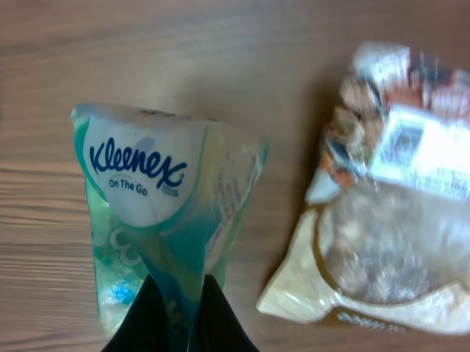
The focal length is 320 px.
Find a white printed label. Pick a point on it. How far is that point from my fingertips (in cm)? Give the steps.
Where the fingertips would meet: pixel (190, 291), depth ≈ 9.5 cm
White printed label: pixel (432, 154), depth ≈ 16.5 cm
Ahead = object depth - fingertip depth = 16.5 - 9.5 = 7.0 cm
Right of the fingertips ≈ 12.7 cm
Down from the fingertips ≈ -4.5 cm
Straight-line distance = √(ahead² + right² + down²) = √(7.0² + 12.7² + (-4.5)²) = 15.2 cm
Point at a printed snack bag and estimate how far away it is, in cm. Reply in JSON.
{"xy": [395, 264], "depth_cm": 20.6}
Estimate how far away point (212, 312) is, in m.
0.07
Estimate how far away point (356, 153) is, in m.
0.18
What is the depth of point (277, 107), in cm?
24.1
